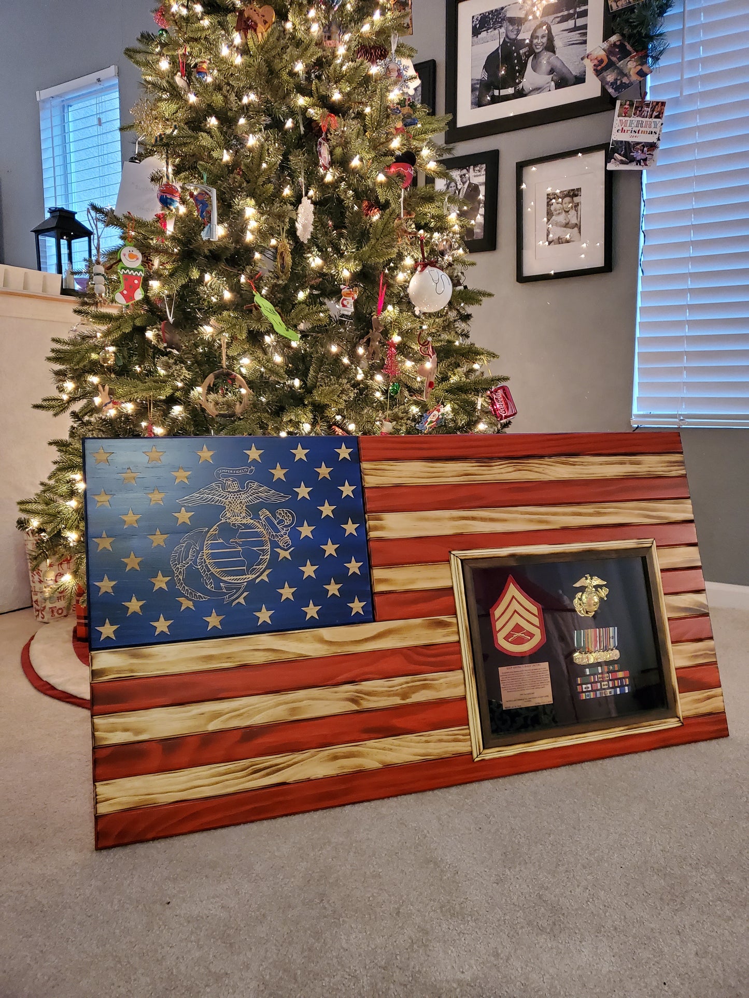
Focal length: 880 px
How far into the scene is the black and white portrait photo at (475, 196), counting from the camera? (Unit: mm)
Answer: 3073 mm
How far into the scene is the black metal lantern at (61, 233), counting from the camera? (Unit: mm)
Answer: 3237 mm
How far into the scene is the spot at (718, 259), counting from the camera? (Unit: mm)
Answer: 2676 mm
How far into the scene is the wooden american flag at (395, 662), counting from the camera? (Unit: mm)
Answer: 1601 mm
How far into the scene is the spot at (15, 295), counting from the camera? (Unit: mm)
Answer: 2615 mm
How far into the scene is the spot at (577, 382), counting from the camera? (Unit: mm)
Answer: 2954 mm
